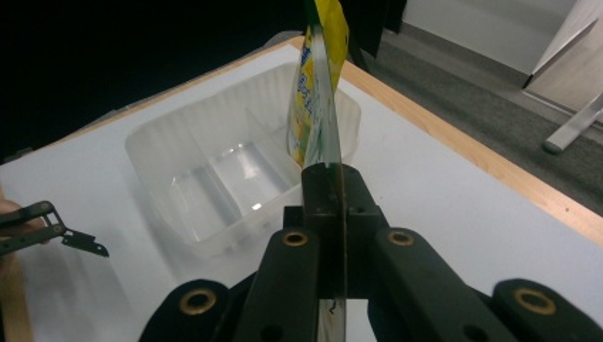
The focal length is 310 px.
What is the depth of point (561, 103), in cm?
141.0
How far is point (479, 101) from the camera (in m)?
1.46
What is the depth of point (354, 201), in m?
0.09
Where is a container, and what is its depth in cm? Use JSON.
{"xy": [178, 140], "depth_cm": 37.0}
